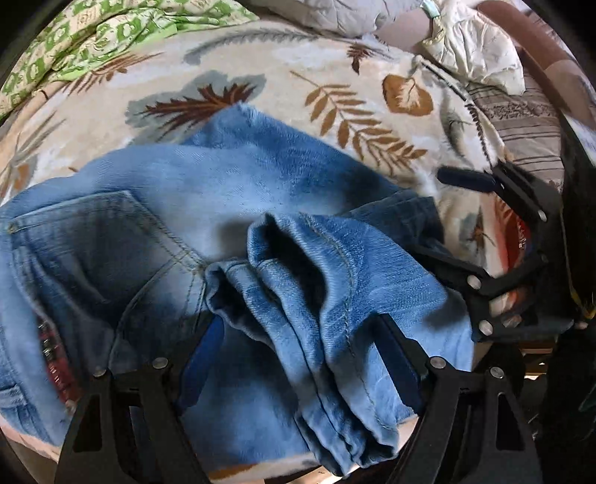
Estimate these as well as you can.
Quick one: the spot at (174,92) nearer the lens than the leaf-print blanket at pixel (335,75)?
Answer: Yes.
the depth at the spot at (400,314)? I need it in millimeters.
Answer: It's roughly 111 mm from the lens.
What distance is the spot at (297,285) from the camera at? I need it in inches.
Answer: Its depth is about 3.9 in.
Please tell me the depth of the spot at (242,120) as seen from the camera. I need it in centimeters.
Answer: Looks like 12.3 cm.
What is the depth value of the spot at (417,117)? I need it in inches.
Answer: The depth is 10.6 in.
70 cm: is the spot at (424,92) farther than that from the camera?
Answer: No.
